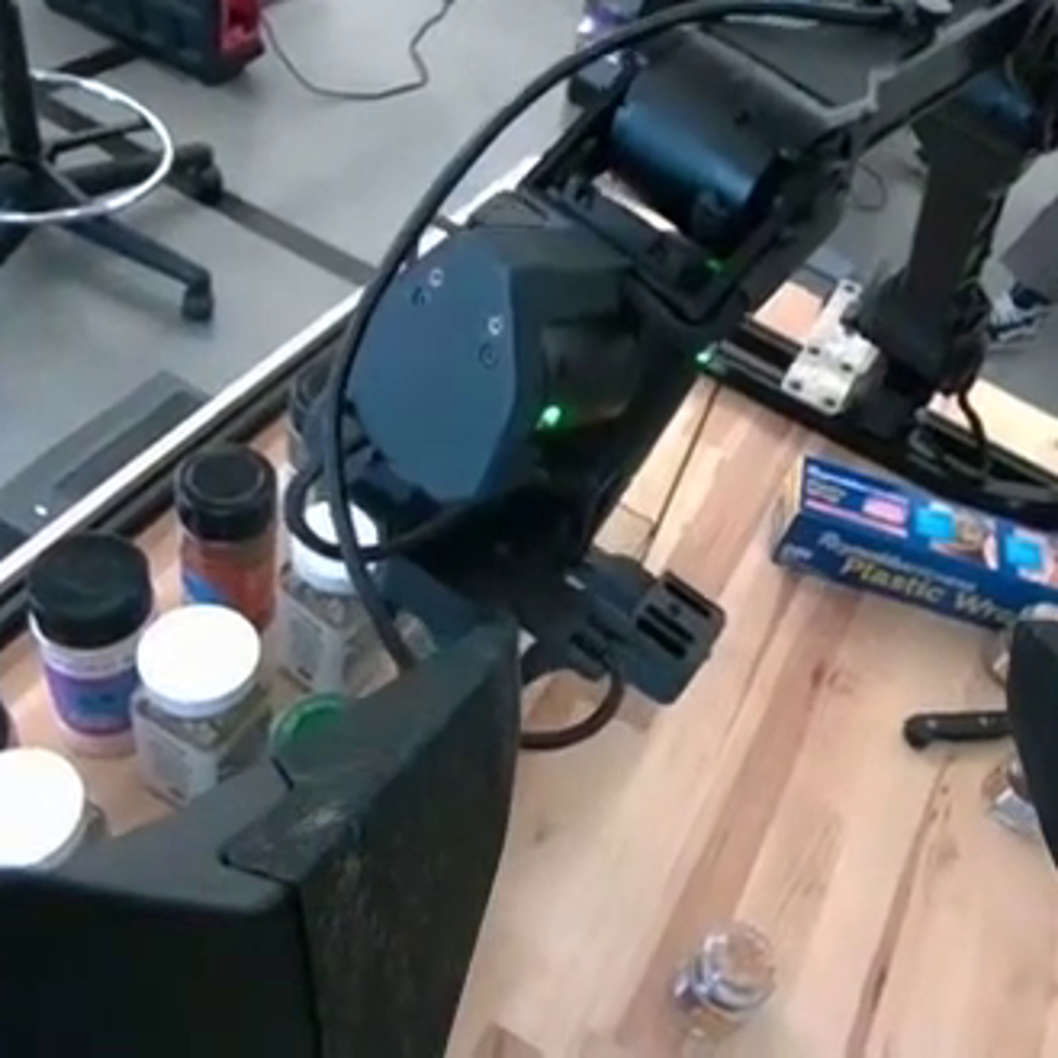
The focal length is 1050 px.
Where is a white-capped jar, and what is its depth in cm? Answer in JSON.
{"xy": [197, 705], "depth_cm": 39.8}
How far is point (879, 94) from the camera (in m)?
0.35
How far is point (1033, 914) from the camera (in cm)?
60.6
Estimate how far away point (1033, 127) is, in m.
0.50
